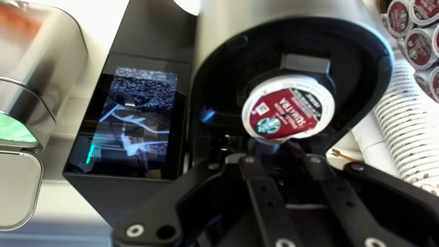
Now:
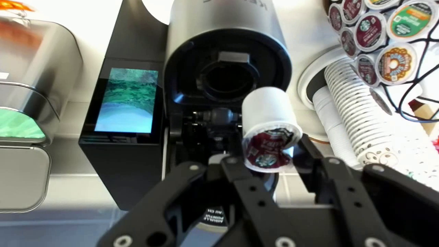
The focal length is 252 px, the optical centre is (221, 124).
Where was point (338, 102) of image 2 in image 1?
[382, 118]
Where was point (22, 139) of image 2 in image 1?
[11, 142]
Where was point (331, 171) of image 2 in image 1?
on the gripper
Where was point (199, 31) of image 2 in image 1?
[259, 18]
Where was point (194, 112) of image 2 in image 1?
[226, 135]
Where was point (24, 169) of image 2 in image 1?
[11, 179]
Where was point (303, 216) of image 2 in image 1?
on the gripper
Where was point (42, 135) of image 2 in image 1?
[34, 139]
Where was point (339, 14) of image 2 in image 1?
[406, 11]
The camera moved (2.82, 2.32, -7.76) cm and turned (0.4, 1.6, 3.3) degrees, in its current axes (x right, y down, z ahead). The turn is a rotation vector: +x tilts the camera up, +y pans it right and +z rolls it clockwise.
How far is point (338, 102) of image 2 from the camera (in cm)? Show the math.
In image 1: (382, 118)
Lens distortion: small
Without the rotation = (382, 118) rotated by (-0.4, -1.6, -3.3) degrees = (372, 111)
Shift in x = 372 - 338 = 34 px
Pixels from centre = 372 - 221 = 151 px
Depth = (focal length * move right - pixels from centre * move ahead) / shift = (252 * 2.82 - 151 * (-7.76)) / 34 = (710.64 - (-1171.76)) / 34 = 1882.4 / 34 = 55.4 cm
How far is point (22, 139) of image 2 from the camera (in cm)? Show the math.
In image 1: (11, 142)
Lens distortion: small
Without the rotation = (11, 142) rotated by (-0.4, -1.6, -3.3) degrees = (0, 157)
Shift in x = 0 - 22 = -22 px
Pixels from centre = 0 - 221 = -221 px
Depth = (focal length * move right - pixels from centre * move ahead) / shift = (252 * 2.82 - (-221) * (-7.76)) / (-22) = (710.64 - 1714.96) / (-22) = -1004.32 / (-22) = 45.7 cm
